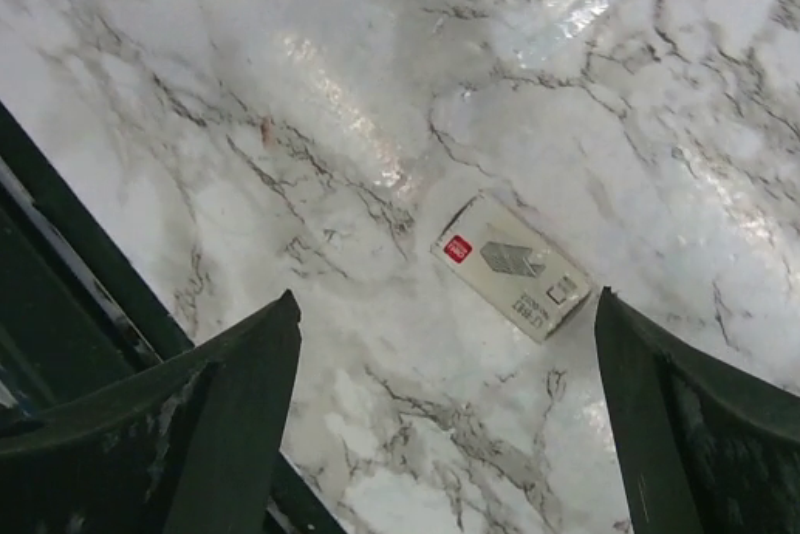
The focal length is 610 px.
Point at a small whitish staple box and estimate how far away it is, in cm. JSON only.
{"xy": [506, 260], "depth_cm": 22.5}
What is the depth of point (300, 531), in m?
0.284
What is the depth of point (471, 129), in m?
0.234
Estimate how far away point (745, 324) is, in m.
0.230
